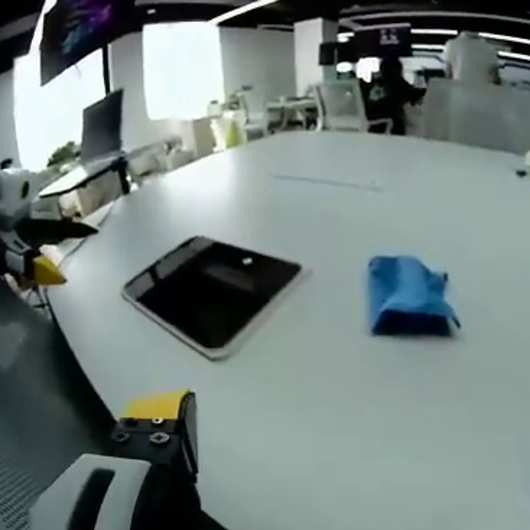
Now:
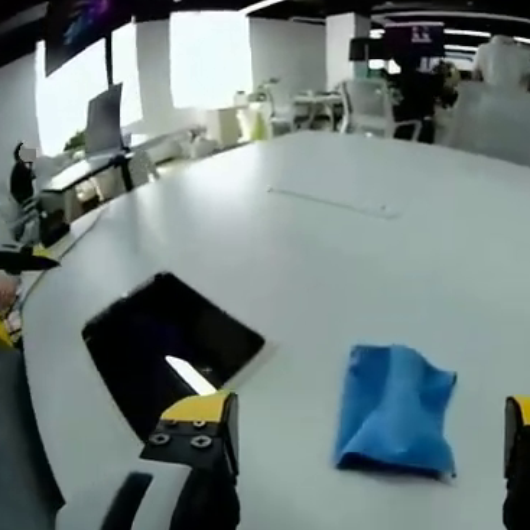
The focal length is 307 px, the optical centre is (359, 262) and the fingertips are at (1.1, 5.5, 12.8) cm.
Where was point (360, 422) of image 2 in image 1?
[384, 300]
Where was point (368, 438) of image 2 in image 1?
[395, 301]
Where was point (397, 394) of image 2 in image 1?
[409, 280]
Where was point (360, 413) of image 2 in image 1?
[383, 296]
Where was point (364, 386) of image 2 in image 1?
[383, 281]
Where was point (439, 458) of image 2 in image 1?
[447, 311]
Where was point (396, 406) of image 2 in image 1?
[409, 288]
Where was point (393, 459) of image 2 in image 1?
[416, 310]
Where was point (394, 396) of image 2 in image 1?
[407, 281]
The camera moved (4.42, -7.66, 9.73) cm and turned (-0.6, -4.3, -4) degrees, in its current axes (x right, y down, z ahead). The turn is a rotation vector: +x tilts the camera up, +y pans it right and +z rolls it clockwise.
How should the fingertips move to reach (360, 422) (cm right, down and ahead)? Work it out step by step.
Same point in image 1: (384, 300)
Lens distortion: too large to triangulate
Depth ~ 20.1 cm
Right of the camera ~ 0.1 cm
Down from the camera ~ 11.6 cm
Offset = (right, down, depth) - fingertips = (0.1, 11.6, 20.1) - (1.1, 5.5, 12.8) = (-1.0, 6.1, 7.3) cm
Between the fingers? no
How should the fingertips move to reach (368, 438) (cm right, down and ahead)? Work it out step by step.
Same point in image 1: (395, 301)
Lens distortion: too large to triangulate
Depth ~ 17.3 cm
Right of the camera ~ 0.6 cm
Down from the camera ~ 11.3 cm
Offset = (right, down, depth) - fingertips = (0.6, 11.3, 17.3) - (1.1, 5.5, 12.8) = (-0.5, 5.8, 4.5) cm
Between the fingers? no
